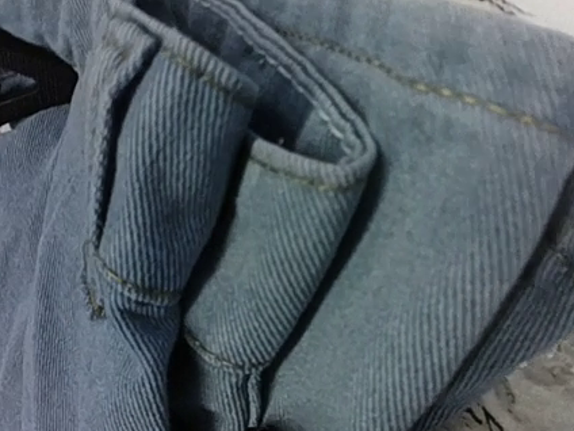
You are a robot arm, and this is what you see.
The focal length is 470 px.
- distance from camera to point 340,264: 9.1 centimetres
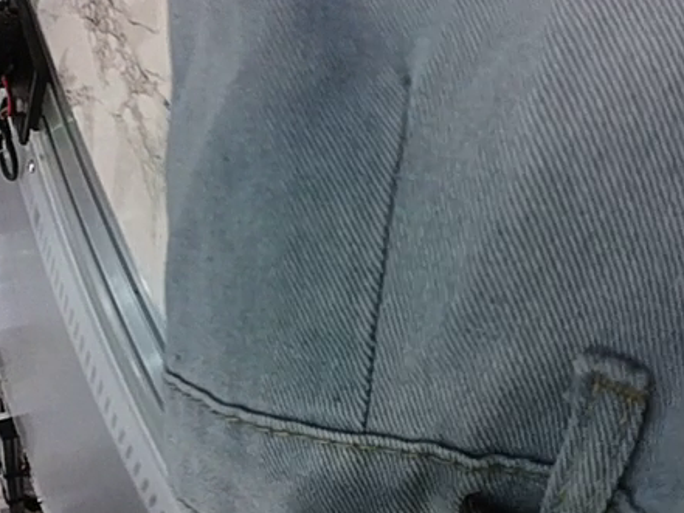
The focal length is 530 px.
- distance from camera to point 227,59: 12.2 centimetres
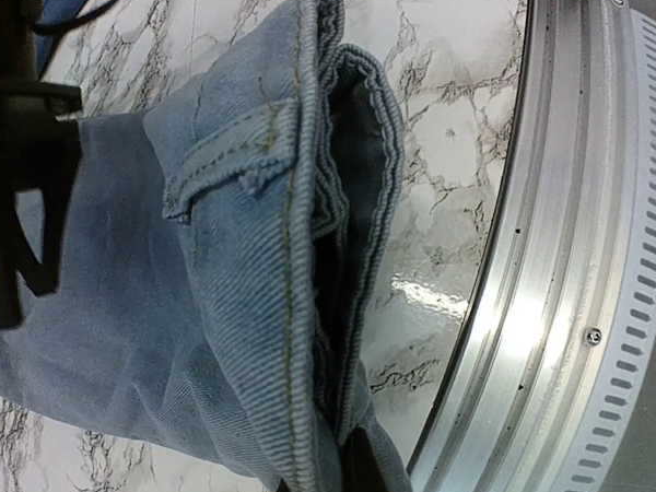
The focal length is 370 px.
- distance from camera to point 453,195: 19.7 centimetres
